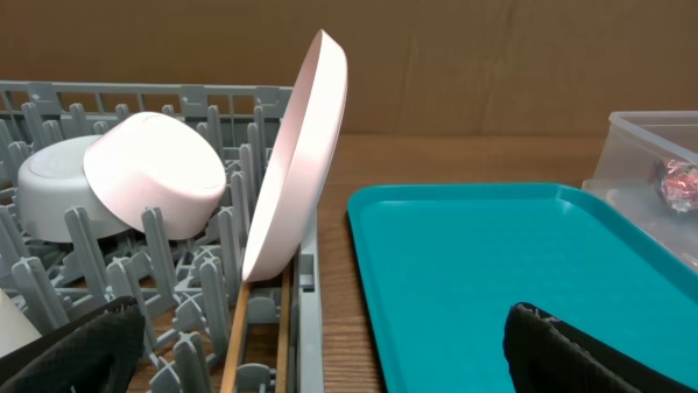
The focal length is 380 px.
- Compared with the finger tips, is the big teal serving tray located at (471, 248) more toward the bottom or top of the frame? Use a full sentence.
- The big teal serving tray located at (471, 248) is closer to the top edge than the finger tips.
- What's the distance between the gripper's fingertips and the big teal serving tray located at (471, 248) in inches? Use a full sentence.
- The gap between the jaw tips and the big teal serving tray is about 12.6in.
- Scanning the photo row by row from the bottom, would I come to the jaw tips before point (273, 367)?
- No.
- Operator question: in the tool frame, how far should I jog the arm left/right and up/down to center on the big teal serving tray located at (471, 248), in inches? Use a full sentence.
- The sideways and vertical offset from the gripper's axis to the big teal serving tray located at (471, 248) is 5.7in right and 6.0in down.
